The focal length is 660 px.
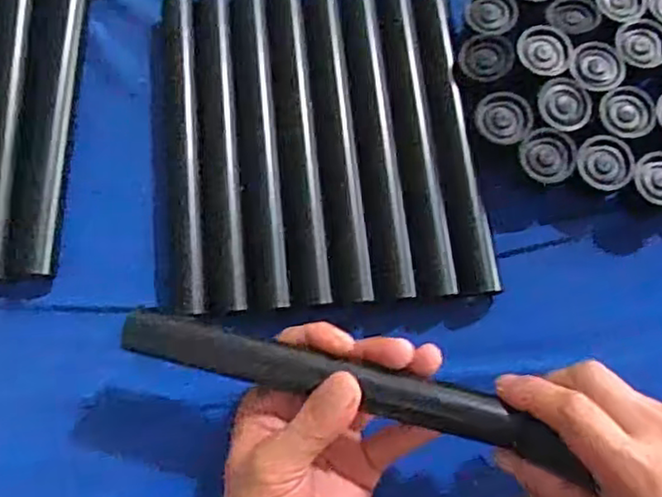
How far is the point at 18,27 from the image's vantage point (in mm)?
456

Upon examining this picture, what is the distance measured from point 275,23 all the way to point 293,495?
29.7 cm

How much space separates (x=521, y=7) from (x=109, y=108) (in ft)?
0.929

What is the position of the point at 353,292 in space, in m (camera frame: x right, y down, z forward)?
(0.014, 0.026, 0.400)

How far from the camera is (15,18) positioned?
0.457 metres

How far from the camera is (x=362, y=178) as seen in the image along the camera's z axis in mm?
418

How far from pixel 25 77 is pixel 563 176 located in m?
0.355

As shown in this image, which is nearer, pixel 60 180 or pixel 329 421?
pixel 329 421

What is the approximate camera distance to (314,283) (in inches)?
15.86

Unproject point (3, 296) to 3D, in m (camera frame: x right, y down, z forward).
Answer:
(-0.198, 0.028, 0.421)

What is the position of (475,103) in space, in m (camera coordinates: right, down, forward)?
(0.093, -0.092, 0.412)

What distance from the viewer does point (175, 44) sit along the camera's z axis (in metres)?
0.451

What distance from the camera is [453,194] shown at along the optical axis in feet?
1.340

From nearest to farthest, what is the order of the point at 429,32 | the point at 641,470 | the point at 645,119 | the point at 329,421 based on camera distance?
the point at 641,470, the point at 329,421, the point at 645,119, the point at 429,32

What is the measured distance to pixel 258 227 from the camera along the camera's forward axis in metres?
0.415

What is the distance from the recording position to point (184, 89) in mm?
443

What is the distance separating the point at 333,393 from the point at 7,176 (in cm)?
26.2

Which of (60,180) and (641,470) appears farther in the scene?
(60,180)

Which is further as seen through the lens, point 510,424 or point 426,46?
point 426,46

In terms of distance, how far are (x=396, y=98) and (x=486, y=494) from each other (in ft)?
0.813

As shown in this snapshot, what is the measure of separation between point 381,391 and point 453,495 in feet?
0.275

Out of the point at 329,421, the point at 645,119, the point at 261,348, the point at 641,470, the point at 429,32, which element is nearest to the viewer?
the point at 641,470

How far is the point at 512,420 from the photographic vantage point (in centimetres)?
32.6
